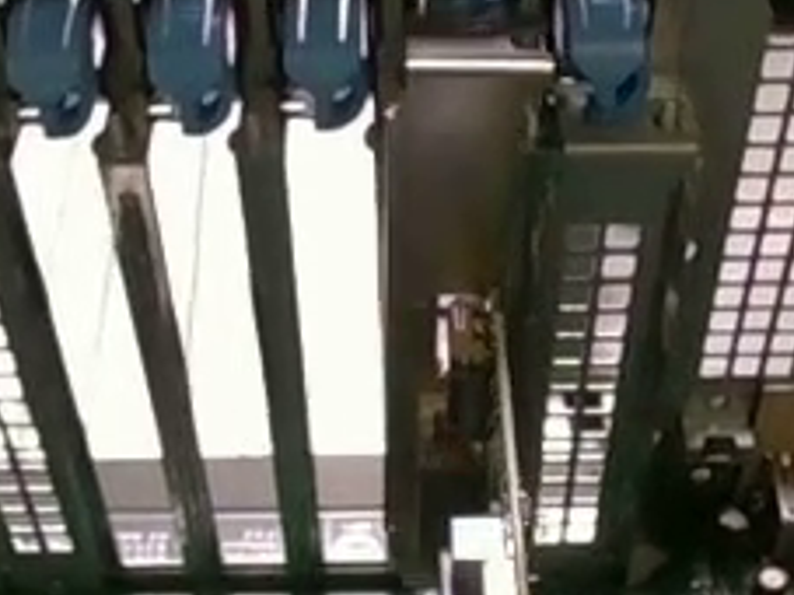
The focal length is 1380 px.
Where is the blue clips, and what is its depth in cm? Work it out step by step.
Location: (47, 47)
Opposite edges: (5, 59), (103, 59)
Span in the image = 103 - 5 = 98 px
Actual span ≈ 1.4 cm
Distance from the camera = focal length * actual span / span in the image = 1380 * 1.4 / 98 = 19.7 cm
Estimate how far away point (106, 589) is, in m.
0.280
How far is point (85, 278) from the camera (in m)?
0.249
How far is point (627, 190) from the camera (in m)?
0.205
